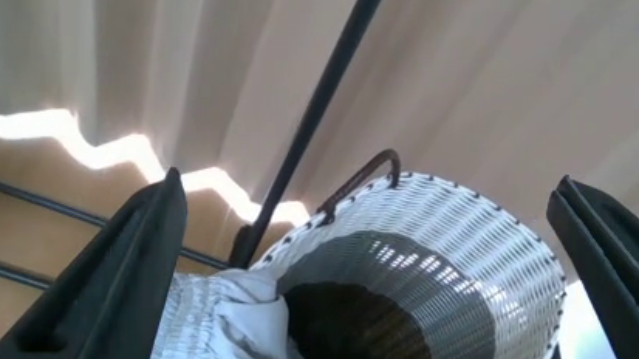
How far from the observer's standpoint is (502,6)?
82.5 cm

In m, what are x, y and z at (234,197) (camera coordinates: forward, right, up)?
(1.131, -0.186, -0.042)

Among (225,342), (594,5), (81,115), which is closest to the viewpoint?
(225,342)

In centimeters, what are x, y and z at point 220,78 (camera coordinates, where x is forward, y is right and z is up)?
(96.7, -18.3, 18.7)

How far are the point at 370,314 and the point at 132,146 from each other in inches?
23.30

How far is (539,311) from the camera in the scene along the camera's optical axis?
70.9 centimetres

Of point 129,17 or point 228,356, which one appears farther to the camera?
point 129,17

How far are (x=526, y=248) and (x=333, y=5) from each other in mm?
491

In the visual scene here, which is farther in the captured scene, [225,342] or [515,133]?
[515,133]

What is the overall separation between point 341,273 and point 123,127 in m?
0.541

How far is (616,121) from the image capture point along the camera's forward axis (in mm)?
881

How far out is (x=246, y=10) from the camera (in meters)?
0.856

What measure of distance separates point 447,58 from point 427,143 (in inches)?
6.98

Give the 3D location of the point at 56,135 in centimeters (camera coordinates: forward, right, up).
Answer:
(102.3, -52.0, 8.5)

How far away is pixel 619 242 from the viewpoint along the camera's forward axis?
14.7cm

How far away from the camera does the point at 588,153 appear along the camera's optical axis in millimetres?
935

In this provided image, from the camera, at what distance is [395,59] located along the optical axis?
36.05 inches

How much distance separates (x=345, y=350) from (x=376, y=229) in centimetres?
27.9

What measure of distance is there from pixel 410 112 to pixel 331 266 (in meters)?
0.334

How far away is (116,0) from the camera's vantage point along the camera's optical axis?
0.854 meters

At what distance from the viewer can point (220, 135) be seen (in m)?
1.079

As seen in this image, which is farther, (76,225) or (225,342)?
(76,225)

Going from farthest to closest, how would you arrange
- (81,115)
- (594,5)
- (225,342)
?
(81,115) > (594,5) > (225,342)
